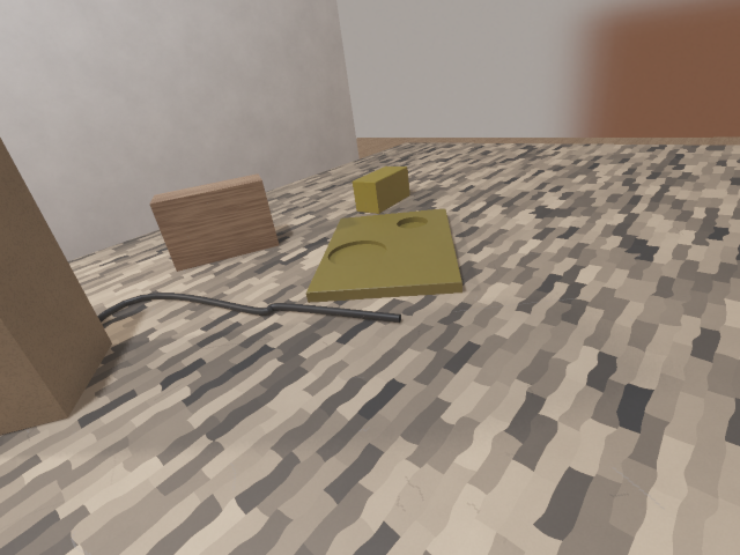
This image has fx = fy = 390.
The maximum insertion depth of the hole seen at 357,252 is 0.004 meters.
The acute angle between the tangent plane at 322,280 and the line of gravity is 90°.
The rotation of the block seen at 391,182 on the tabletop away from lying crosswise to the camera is 54°.
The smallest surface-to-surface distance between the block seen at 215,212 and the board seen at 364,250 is 0.062 meters.
